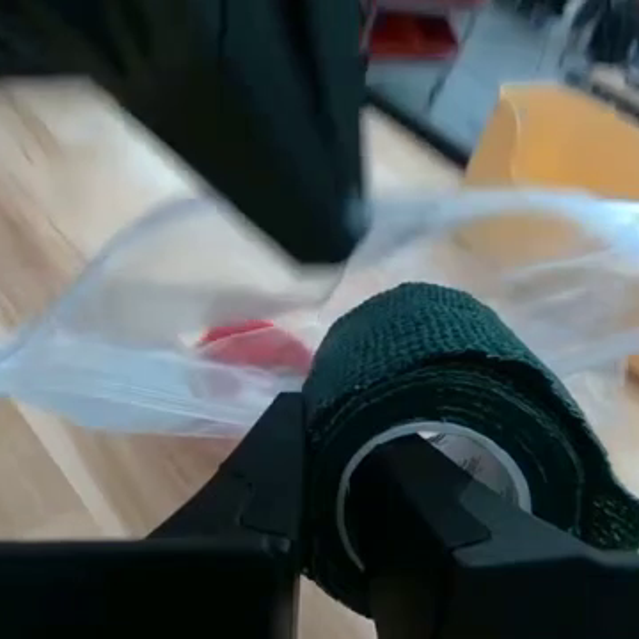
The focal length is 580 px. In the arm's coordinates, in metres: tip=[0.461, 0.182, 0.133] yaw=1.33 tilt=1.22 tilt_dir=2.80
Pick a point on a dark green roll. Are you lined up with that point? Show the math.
Dark green roll: at (421, 361)
Where the gripper would land if lowered straight down: (331, 421)
Gap right in the image ≈ 0.005 m
Gap up in the image ≈ -0.008 m (measured in the arm's xy plane; from this camera angle, the point appears above the landing spot)
Image right, in the arm's axes = (cos(yaw), sin(yaw)) = (cos(1.33), sin(1.33)) = (0.238, 0.971)
Image up, in the arm's axes = (-sin(yaw), cos(yaw)) = (-0.971, 0.238)
Move = gap right × image right + gap up × image up = 0.005 × (0.238, 0.971) + (-0.008) × (-0.971, 0.238) = (0.009, 0.003) m
Target = tip + move = (0.461, 0.182) + (0.009, 0.003) = (0.470, 0.185) m
Distance to move = √(0.009² + 0.003²) = 0.009 m
Lined up (within 0.02 m)? 0.009 < 0.02, so yes
